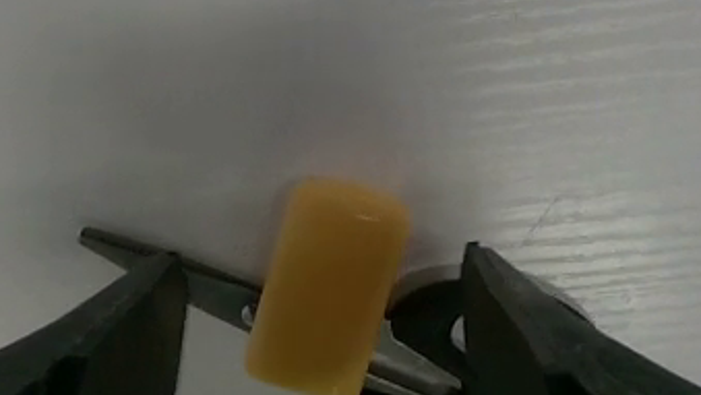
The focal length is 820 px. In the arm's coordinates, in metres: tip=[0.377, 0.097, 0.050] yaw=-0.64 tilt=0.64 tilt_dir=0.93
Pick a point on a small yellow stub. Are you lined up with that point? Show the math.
Small yellow stub: pixel (340, 247)
Spot straight below the gripper: (324, 250)
Offset right in the image ≈ 0.004 m
Offset up in the image ≈ 0.000 m
Image right, in the arm's axes = (cos(yaw), sin(yaw)) = (cos(-0.64), sin(-0.64)) = (0.802, -0.597)
Image up, in the arm's axes = (-sin(yaw), cos(yaw)) = (0.597, 0.802)
Move = offset right · image right + offset up · image up = 0.004 · (0.802, -0.597) + 0.000 · (0.597, 0.802) = (0.003, -0.002) m
Target = tip + move = (0.377, 0.097) + (0.003, -0.002) = (0.380, 0.095) m
Length of the move = √(0.003² + (-0.002)²) = 0.004 m
Lined up (within 0.02 m)? 0.004 < 0.02, so yes
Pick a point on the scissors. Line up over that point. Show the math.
Scissors: pixel (418, 377)
Spot straight below the gripper: (324, 250)
Offset right in the image ≈ 0.020 m
Offset up in the image ≈ -0.035 m
Image right, in the arm's axes = (cos(yaw), sin(yaw)) = (cos(-0.64), sin(-0.64)) = (0.802, -0.597)
Image up, in the arm's axes = (-sin(yaw), cos(yaw)) = (0.597, 0.802)
Move = offset right · image right + offset up · image up = 0.020 · (0.802, -0.597) + (-0.035) · (0.597, 0.802) = (-0.005, -0.040) m
Target = tip + move = (0.377, 0.097) + (-0.005, -0.040) = (0.372, 0.057) m
Length of the move = √((-0.005)² + (-0.040)²) = 0.040 m
Lined up before the move (within 0.02 m)? 0.040 ≥ 0.02, so no
